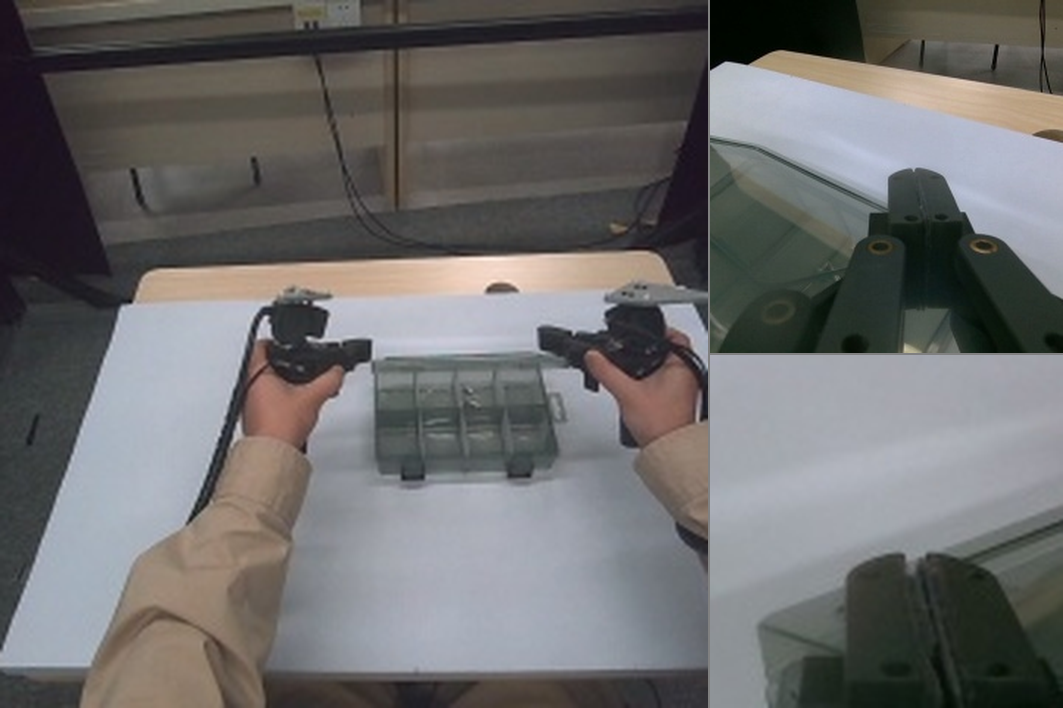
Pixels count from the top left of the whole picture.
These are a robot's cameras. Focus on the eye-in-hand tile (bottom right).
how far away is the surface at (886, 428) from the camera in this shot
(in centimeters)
28.7
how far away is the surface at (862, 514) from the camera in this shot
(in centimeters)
25.4
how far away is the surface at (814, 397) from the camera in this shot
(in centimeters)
28.4
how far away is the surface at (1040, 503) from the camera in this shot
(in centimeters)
28.9
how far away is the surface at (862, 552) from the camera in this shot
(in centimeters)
24.4
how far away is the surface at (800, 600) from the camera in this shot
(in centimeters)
22.4
